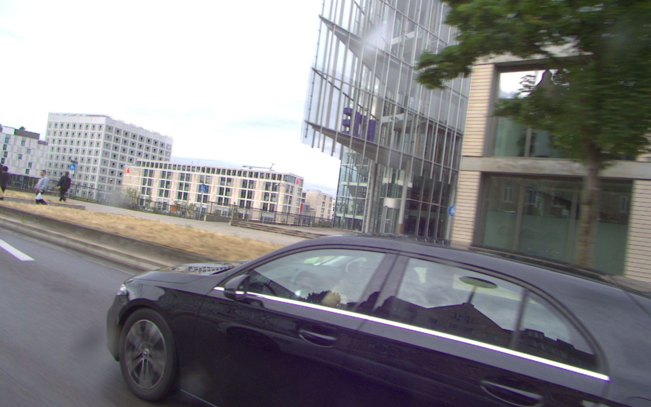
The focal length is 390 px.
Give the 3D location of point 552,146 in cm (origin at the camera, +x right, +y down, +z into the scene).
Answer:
(767, -185, 1325)

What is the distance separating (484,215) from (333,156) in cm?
1923

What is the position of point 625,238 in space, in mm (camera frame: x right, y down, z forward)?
(8970, 1016, 11704)

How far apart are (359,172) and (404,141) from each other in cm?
1123

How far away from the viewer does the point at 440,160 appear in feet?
125

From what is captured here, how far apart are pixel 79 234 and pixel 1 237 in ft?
4.89

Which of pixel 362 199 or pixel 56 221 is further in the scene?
pixel 362 199

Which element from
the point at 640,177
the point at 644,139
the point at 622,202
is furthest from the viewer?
the point at 622,202

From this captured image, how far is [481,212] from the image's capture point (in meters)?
13.6

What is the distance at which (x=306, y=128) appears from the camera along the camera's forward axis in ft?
90.8

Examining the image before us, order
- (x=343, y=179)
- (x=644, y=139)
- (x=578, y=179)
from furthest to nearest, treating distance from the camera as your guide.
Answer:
1. (x=343, y=179)
2. (x=578, y=179)
3. (x=644, y=139)

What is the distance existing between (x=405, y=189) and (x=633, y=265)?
24042mm

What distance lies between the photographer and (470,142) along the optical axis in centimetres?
1377

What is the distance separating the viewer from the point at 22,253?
7122 mm

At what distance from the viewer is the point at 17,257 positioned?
676 cm

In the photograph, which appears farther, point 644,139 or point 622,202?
point 622,202

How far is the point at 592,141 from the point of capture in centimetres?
766

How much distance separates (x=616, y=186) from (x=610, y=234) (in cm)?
217

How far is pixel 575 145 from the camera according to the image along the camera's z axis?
28.0 feet

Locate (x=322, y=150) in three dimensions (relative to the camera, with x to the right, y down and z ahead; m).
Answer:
(-0.20, -3.95, 30.10)

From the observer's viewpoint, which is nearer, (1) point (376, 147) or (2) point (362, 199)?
(1) point (376, 147)

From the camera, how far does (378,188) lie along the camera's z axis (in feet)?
154

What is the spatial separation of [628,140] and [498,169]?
6299 millimetres
